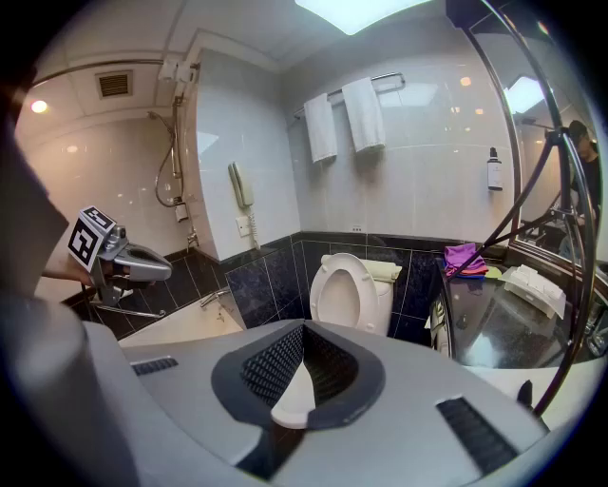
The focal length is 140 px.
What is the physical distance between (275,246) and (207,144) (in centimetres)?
62.7

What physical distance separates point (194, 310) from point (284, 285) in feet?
2.89

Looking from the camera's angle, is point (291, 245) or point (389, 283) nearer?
point (389, 283)

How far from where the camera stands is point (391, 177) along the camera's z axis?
551 mm

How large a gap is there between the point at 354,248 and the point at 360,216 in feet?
0.61

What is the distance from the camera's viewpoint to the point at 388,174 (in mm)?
557

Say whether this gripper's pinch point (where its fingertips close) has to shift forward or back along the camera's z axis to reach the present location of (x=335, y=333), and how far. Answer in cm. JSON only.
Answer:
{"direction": "back", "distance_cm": 2.0}

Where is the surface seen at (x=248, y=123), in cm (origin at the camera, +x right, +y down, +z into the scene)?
(-29.9, -66.2, 58.8)

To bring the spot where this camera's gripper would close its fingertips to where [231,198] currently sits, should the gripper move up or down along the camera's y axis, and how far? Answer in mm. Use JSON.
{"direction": "up", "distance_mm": 285}

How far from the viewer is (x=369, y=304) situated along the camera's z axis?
0.58m

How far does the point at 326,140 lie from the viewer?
58.8 centimetres

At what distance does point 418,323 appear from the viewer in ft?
2.12

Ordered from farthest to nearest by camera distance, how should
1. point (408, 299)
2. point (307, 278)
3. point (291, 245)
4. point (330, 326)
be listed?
1. point (307, 278)
2. point (291, 245)
3. point (408, 299)
4. point (330, 326)

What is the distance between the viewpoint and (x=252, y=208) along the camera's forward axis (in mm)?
696

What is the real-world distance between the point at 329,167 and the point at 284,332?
816mm

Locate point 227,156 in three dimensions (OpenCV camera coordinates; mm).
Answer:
(-360, -426, 553)

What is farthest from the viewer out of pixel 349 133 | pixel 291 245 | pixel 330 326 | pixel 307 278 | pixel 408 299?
pixel 307 278

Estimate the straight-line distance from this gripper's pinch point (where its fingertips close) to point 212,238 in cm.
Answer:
61.5

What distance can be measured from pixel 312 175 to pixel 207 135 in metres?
0.58

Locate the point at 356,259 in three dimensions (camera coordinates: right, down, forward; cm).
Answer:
(22.3, 4.7, 59.8)

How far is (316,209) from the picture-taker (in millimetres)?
863

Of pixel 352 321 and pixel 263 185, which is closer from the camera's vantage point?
pixel 352 321

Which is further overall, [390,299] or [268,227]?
[268,227]

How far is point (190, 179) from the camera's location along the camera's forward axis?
585 millimetres

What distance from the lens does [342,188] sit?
0.72m

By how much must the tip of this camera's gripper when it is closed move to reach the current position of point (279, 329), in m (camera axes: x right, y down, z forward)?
(-0.011, 0.004, -0.015)

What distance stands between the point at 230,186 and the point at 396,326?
1.21 metres
